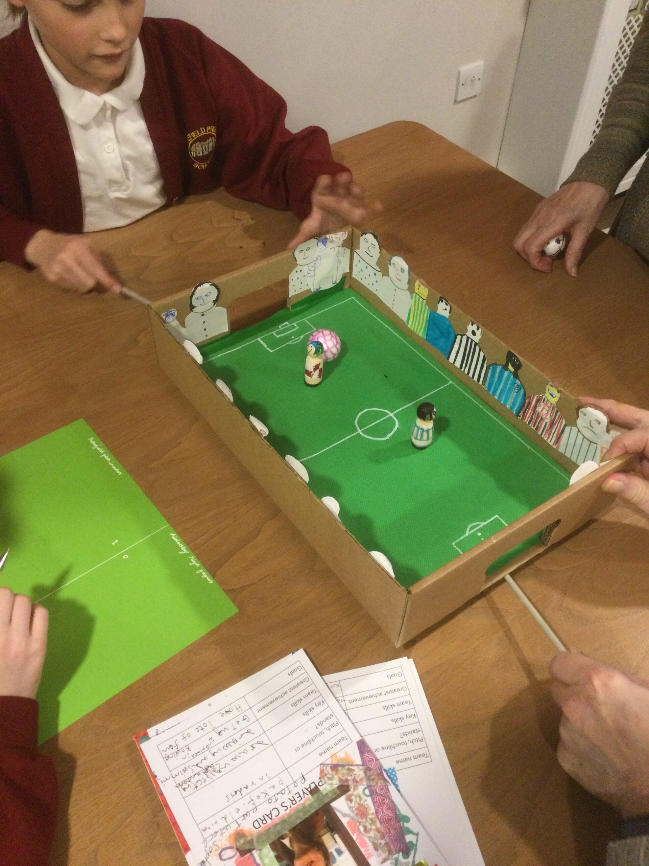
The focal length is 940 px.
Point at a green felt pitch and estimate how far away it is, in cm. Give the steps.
Pixel: (380, 434)
Endpoints: (242, 330), (518, 551)
Size in pixels = sqrt((518 - 242)^2 + (551 - 330)^2) = 354 px
True size ≈ 37.3 cm
Distance = focal length * true size / size in pixels = 940 * 37.3 / 354 = 99.0 cm
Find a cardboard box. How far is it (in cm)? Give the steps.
Pixel: (305, 503)
Endpoints: (152, 305), (519, 565)
Size in pixels = sqrt((519 - 152)^2 + (565 - 305)^2) = 450 px
True size ≈ 41.9 cm
Distance = focal length * true size / size in pixels = 940 * 41.9 / 450 = 87.5 cm
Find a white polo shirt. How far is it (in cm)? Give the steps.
Pixel: (109, 145)
Endpoints: (31, 21), (131, 222)
Size in pixels = sqrt((131 - 31)^2 + (222 - 21)^2) = 225 px
True size ≈ 28.1 cm
Distance = focal length * true size / size in pixels = 940 * 28.1 / 225 = 117.4 cm
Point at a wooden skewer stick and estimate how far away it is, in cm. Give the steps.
Pixel: (535, 613)
Endpoints: (505, 574), (564, 651)
Size in pixels = sqrt((564 - 505)^2 + (651 - 574)^2) = 97 px
True size ≈ 8.7 cm
Distance = focal length * true size / size in pixels = 940 * 8.7 / 97 = 84.3 cm
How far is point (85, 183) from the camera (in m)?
1.192
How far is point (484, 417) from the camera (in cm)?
102.2
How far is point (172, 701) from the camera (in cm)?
80.5
